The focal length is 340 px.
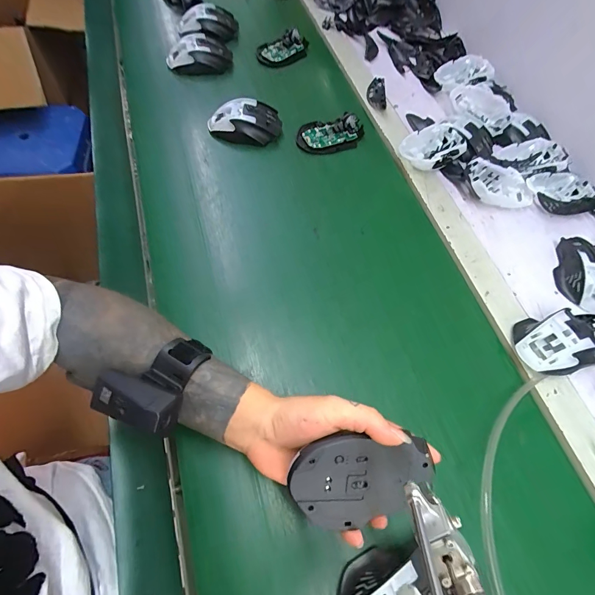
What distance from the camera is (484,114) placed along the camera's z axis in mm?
605

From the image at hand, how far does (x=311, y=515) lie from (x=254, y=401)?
96mm

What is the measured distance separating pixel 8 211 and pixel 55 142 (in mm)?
355

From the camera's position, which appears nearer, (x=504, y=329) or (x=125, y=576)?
(x=125, y=576)

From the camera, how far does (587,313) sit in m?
0.46

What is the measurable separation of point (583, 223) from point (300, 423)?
0.56 meters

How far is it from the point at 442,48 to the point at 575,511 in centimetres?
88.3

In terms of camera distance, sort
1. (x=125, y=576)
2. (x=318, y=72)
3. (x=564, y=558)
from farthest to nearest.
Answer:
(x=318, y=72)
(x=564, y=558)
(x=125, y=576)

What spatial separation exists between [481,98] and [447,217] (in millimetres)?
280

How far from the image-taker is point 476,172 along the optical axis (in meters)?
0.52

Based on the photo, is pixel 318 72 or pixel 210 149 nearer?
pixel 210 149

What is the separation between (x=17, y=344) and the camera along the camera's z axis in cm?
26.1

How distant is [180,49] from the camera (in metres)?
0.61

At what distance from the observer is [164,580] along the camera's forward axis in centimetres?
28.8

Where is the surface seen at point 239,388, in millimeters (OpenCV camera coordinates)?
(-50, 78, 294)

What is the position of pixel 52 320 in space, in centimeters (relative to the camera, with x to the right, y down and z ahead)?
(-21.0, 2.0, 29.3)

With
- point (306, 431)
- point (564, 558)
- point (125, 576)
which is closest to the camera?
point (306, 431)

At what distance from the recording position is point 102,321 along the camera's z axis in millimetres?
303

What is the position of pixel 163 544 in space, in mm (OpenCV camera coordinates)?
(-118, 217, 300)

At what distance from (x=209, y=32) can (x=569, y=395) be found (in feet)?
2.73

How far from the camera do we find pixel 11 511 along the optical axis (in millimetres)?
256

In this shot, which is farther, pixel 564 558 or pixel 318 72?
pixel 318 72

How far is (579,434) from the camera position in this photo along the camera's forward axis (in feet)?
1.26
